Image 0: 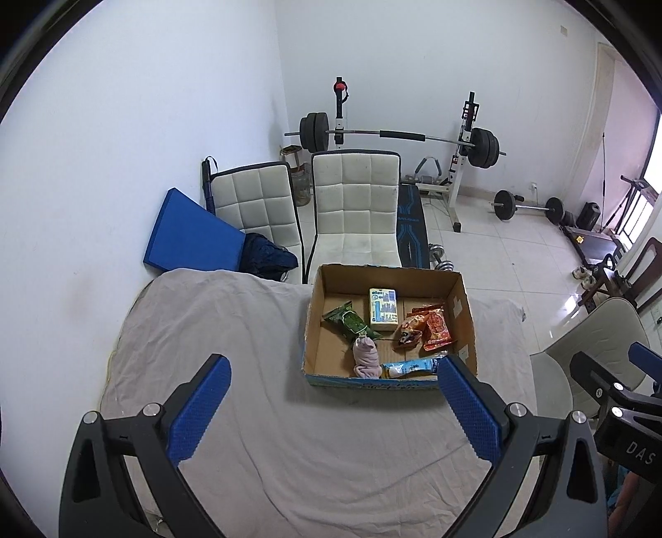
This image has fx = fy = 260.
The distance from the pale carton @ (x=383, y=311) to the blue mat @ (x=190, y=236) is 28.7 inches.
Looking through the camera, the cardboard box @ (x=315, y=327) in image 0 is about 21.4 inches away.
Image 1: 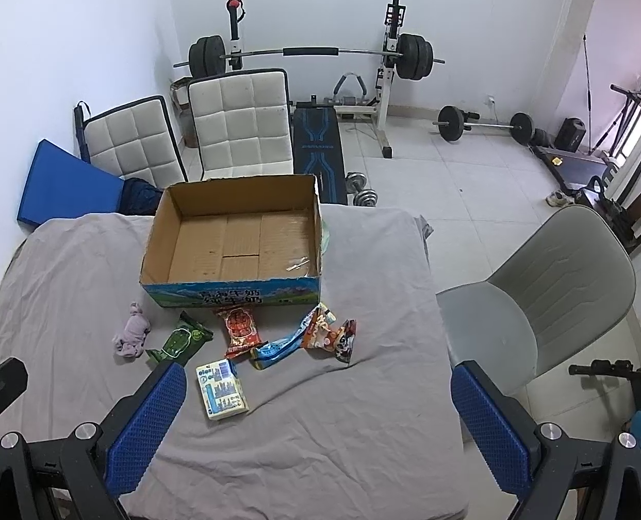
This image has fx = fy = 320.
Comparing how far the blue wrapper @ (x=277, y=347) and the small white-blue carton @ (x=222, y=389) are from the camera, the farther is the blue wrapper.
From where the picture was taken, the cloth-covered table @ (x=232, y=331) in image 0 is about 23.5 inches away.
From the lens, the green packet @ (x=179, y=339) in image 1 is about 20.7 inches away.
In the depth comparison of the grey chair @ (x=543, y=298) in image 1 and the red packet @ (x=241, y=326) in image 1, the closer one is the red packet.
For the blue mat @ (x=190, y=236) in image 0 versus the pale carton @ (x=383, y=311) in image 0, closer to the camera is the pale carton.
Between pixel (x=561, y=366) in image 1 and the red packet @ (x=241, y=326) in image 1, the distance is 60.7 inches.
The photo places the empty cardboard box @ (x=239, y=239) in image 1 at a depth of 27.3 inches.
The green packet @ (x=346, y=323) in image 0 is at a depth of 21.7 inches.
